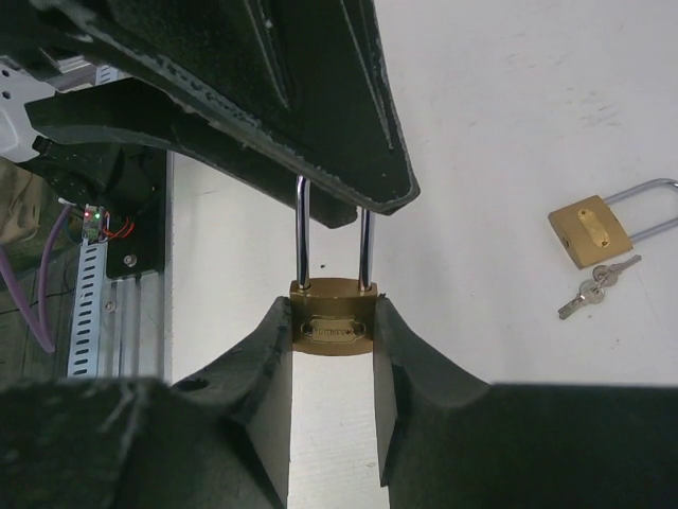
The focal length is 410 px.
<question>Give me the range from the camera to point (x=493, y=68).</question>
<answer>45.1 centimeters.</answer>
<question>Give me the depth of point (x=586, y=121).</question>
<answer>40.7 centimeters.</answer>
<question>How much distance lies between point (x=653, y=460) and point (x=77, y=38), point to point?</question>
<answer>10.9 centimeters.</answer>
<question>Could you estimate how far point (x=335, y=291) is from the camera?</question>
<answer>13.8 centimeters.</answer>
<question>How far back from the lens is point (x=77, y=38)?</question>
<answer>8.2 centimeters.</answer>
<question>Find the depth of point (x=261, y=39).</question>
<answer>9.0 centimeters.</answer>
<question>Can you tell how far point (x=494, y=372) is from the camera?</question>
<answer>35.2 centimeters.</answer>
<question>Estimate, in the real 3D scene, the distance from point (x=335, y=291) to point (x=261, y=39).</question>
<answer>7.8 centimeters.</answer>
